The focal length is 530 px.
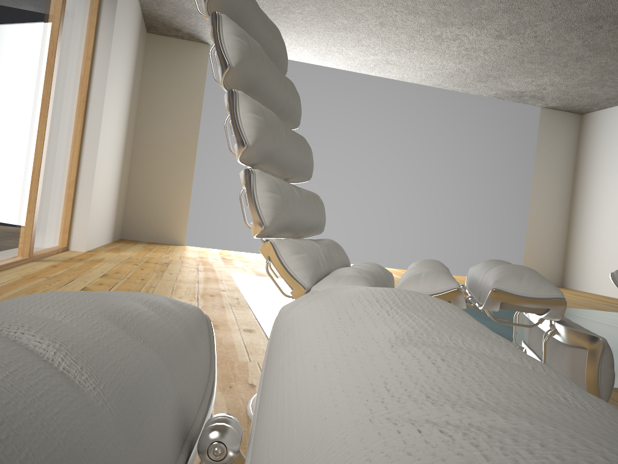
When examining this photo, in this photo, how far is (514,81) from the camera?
6443 mm

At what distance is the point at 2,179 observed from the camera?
2.67 metres

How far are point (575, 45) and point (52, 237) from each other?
490cm

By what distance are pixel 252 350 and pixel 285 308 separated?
143 cm

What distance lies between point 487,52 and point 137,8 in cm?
361

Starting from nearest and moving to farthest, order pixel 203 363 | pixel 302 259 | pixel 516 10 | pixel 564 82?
pixel 203 363
pixel 302 259
pixel 516 10
pixel 564 82

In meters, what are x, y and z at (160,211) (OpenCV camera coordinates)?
(-1.77, -0.06, 6.37)

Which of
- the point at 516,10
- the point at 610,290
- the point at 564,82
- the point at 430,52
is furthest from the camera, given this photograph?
the point at 610,290

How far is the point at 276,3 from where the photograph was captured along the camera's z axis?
5.02 m

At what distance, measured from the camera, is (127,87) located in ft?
17.4

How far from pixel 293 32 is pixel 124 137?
2100 millimetres

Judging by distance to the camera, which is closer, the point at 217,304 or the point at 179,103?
the point at 217,304

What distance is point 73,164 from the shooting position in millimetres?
4120

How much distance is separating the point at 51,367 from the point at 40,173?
11.2ft

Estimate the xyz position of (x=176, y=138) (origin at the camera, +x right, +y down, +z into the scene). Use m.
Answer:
(-1.59, -0.92, 6.40)

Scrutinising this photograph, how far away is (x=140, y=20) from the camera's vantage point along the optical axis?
18.7ft

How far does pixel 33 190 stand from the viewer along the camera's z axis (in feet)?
10.5

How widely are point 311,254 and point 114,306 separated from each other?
81 centimetres

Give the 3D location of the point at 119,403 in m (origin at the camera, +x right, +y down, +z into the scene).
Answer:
(-0.07, 0.07, 0.20)

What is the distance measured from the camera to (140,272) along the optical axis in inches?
134

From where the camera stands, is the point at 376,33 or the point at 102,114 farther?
the point at 376,33

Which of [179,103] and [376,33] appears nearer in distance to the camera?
[376,33]

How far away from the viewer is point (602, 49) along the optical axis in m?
5.16
